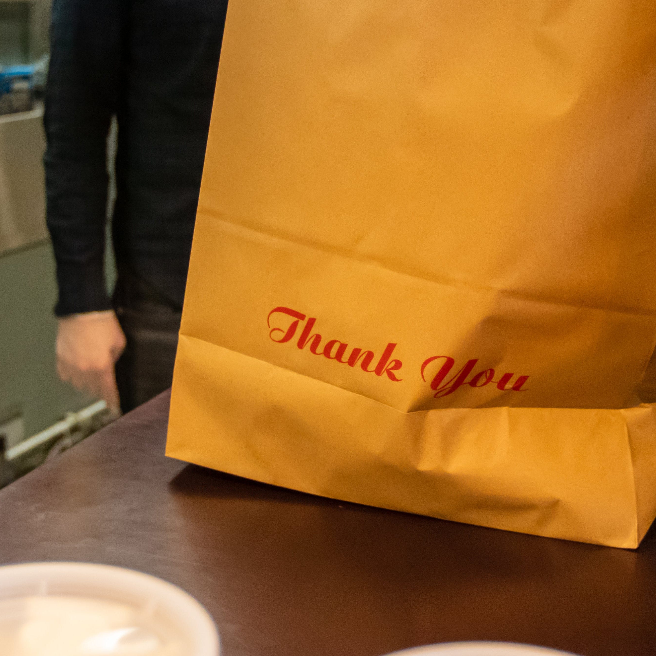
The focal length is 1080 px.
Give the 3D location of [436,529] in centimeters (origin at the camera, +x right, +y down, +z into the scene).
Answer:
(8, 15, 82)

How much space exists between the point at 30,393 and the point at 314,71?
2.23 metres

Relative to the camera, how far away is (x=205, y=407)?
86cm

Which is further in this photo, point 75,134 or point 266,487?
point 75,134

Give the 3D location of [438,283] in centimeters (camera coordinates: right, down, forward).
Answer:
(8, -3, 75)

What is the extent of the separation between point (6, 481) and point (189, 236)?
3.81 ft

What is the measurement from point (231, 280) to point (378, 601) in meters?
0.26

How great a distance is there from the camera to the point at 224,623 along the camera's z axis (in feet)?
2.29

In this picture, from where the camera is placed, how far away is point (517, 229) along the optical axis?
0.73 m

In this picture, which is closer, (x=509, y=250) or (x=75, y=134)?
(x=509, y=250)

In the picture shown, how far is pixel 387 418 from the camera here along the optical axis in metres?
0.79

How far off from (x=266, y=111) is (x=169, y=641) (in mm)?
467

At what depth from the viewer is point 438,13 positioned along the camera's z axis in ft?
2.35

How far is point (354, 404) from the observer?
80cm

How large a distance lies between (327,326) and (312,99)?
165 mm

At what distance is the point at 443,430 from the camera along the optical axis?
0.79 meters

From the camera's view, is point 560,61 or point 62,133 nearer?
point 560,61

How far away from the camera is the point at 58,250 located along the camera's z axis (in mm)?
1847

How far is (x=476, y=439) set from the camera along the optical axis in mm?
790

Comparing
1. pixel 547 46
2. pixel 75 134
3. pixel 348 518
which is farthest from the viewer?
pixel 75 134

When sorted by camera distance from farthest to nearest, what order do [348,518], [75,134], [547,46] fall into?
[75,134]
[348,518]
[547,46]

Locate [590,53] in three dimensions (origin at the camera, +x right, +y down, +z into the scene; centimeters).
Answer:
(17, -18, 69)

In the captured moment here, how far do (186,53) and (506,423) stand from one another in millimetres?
1168
